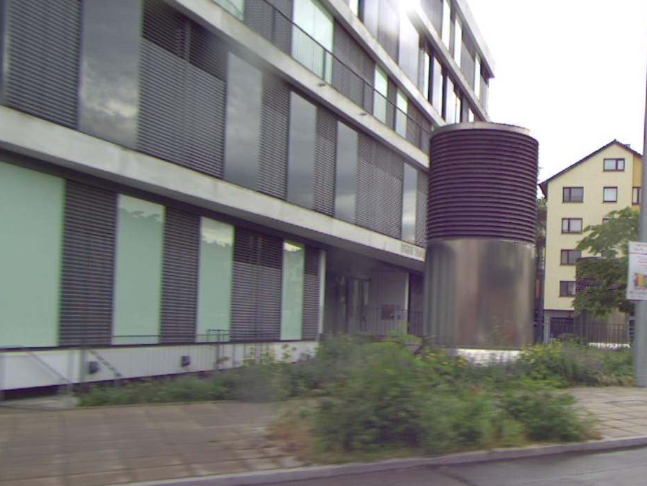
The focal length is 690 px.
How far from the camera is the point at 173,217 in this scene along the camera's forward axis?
52.8ft

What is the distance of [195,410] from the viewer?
9.79 meters

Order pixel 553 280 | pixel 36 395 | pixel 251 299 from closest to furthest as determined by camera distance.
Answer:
pixel 36 395 → pixel 251 299 → pixel 553 280

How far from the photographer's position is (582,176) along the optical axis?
5990cm

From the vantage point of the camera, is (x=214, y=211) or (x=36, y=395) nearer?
(x=36, y=395)

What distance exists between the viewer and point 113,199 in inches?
568

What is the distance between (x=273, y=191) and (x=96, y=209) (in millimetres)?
5609

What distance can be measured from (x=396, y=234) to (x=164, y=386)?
15.1 meters

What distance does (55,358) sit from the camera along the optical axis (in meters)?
12.6

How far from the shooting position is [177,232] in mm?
16246

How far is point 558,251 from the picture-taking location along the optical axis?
6021 centimetres

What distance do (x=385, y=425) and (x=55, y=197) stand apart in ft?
26.3

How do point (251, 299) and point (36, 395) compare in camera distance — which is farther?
point (251, 299)

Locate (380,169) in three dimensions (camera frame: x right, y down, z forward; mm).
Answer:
(2065, -2502, 24876)

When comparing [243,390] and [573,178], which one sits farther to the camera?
[573,178]

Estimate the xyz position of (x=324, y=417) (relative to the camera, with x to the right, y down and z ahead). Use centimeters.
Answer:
(1, 199, 823)

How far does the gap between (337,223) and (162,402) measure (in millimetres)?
11217

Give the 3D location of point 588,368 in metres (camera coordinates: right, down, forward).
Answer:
(5.54, 2.49, 13.64)

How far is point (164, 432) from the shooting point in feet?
26.8

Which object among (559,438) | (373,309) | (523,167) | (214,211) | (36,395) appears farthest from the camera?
(373,309)

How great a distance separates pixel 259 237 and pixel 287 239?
136 centimetres

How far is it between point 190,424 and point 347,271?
60.9 ft

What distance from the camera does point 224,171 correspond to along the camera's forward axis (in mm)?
16976
